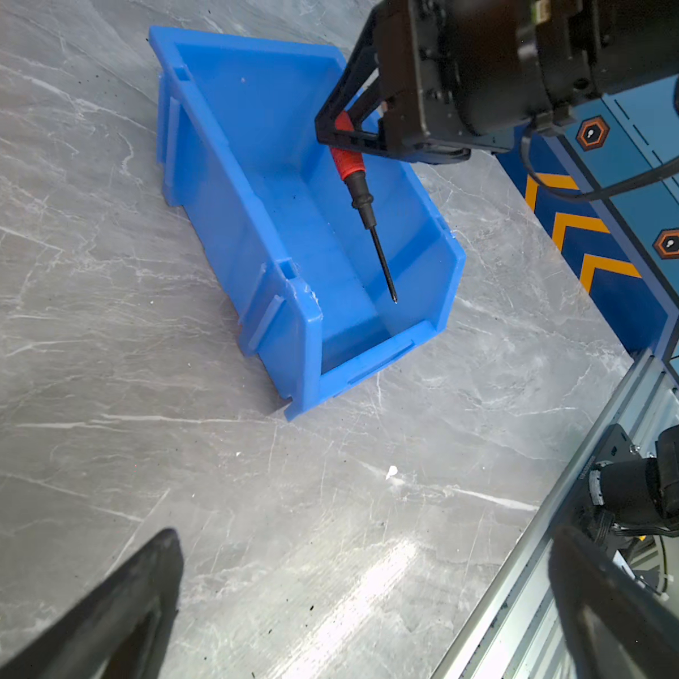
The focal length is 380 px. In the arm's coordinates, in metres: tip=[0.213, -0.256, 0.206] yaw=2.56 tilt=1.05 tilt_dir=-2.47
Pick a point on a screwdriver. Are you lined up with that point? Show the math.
Screwdriver: at (346, 159)
Going straight down, the gripper lands at: (222, 557)
Offset right in the picture ≈ 0.015 m
Offset up in the picture ≈ 0.206 m
Picture right, in the arm's axes = (cos(yaw), sin(yaw)) = (cos(2.56), sin(2.56)) = (-0.836, 0.549)
Picture up, in the arm's axes = (-sin(yaw), cos(yaw)) = (-0.549, -0.836)
Move = offset right × picture right + offset up × picture up = 0.015 × (-0.836, 0.549) + 0.206 × (-0.549, -0.836) = (-0.126, -0.164) m
New position = tip + move = (0.213, -0.256) + (-0.126, -0.164) = (0.087, -0.420) m
Distance to move = √((-0.126)² + (-0.164)²) = 0.207 m
Lined up (within 0.02 m)? 0.207 ≥ 0.02, so no
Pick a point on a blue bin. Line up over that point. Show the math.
Blue bin: at (275, 258)
Going straight down, the gripper lands at: (222, 557)
Offset right in the picture ≈ -0.017 m (measured parallel to the ground, though from here the point appears right of the landing spot)
Offset up in the picture ≈ 0.136 m
Picture right, in the arm's axes = (cos(yaw), sin(yaw)) = (cos(2.56), sin(2.56)) = (-0.836, 0.549)
Picture up, in the arm's axes = (-sin(yaw), cos(yaw)) = (-0.549, -0.836)
Move = offset right × picture right + offset up × picture up = -0.017 × (-0.836, 0.549) + 0.136 × (-0.549, -0.836) = (-0.060, -0.123) m
New position = tip + move = (0.213, -0.256) + (-0.060, -0.123) = (0.153, -0.379) m
Distance to move = √((-0.060)² + (-0.123)²) = 0.137 m
Already lined up (within 0.02 m)? 0.137 ≥ 0.02, so no
